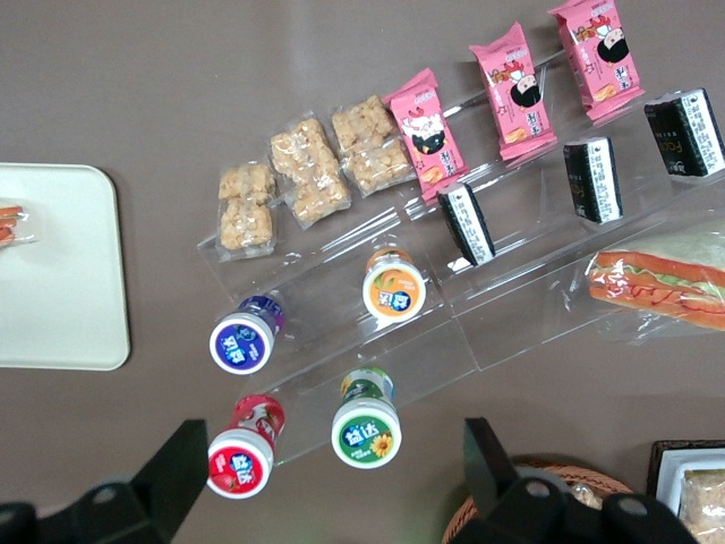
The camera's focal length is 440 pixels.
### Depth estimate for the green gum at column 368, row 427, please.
34.1 cm

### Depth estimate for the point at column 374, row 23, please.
48.9 cm

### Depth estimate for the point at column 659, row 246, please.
34.2 cm

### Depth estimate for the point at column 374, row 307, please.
38.4 cm

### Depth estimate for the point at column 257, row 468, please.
35.0 cm

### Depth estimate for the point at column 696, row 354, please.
56.8 cm

